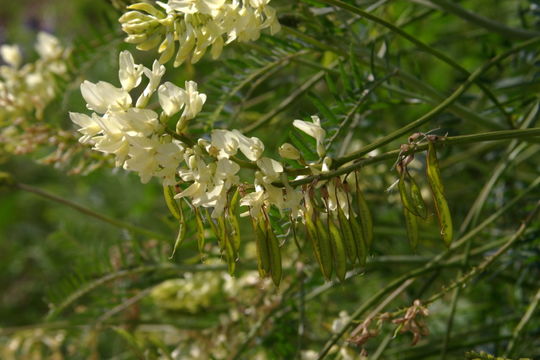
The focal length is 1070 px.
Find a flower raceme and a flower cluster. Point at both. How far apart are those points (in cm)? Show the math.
Flower raceme: at (215, 164), depth ~ 31.4 cm
Flower cluster: at (137, 120), depth ~ 31.2 cm
Difference across the image ~ 2.6 cm
Depth difference = 31.4 - 31.2 = 0.2 cm
Total distance = sqrt(difference across the image**2 + depth difference**2) = sqrt(2.6**2 + 0.2**2) = 2.6 cm
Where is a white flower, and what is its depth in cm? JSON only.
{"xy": [104, 97], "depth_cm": 31.9}
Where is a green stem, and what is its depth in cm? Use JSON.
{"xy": [414, 150], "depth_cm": 30.0}
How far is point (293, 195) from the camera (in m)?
0.312
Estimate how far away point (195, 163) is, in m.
0.312
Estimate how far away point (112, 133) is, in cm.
31.4
